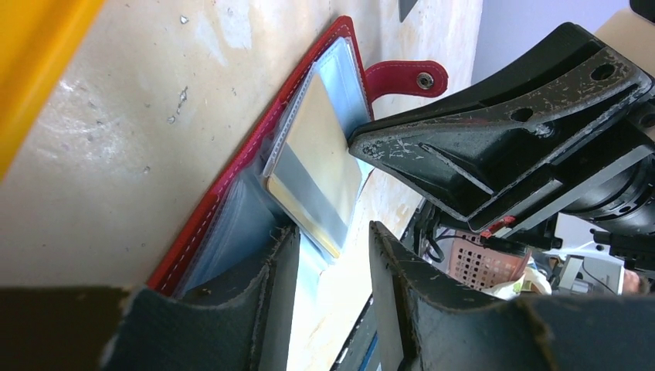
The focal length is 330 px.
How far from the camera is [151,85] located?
0.083m

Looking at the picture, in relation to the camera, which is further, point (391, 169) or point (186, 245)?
point (391, 169)

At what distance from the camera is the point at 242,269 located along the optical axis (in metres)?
0.091

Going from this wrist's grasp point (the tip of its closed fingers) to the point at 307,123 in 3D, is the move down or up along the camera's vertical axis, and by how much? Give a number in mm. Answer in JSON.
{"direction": "up", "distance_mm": 45}

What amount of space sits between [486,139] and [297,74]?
0.099 m

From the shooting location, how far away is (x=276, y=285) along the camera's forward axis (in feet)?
0.285

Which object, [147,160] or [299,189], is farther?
[299,189]

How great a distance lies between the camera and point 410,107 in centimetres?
28.5

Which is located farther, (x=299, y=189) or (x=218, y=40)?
(x=299, y=189)

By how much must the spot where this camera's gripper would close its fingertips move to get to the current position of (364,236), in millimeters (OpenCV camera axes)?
(24, 20, 107)

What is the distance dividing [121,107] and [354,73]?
4.42 inches

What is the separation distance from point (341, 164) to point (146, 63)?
10.8 centimetres

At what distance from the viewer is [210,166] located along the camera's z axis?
106mm

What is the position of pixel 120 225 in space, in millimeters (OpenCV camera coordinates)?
(-54, 10, 84)

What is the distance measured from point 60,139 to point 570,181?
0.641 feet

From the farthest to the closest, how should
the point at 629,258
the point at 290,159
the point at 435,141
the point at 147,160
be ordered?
1. the point at 629,258
2. the point at 435,141
3. the point at 290,159
4. the point at 147,160

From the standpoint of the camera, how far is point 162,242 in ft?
0.316

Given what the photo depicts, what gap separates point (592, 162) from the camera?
155 mm

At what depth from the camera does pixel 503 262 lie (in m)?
0.823

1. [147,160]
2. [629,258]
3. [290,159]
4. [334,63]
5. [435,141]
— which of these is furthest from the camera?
[629,258]

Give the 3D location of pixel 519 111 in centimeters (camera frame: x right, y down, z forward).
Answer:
(8.6, -3.4, 15.2)

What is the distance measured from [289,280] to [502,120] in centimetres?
11.8

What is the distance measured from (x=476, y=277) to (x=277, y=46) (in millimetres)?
908

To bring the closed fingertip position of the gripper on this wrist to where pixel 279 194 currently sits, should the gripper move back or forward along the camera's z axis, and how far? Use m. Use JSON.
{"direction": "back", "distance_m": 0.027}

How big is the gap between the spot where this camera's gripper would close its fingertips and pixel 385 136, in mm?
53

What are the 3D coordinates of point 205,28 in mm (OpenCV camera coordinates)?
(-36, -44, 93)

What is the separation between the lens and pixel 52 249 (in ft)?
0.234
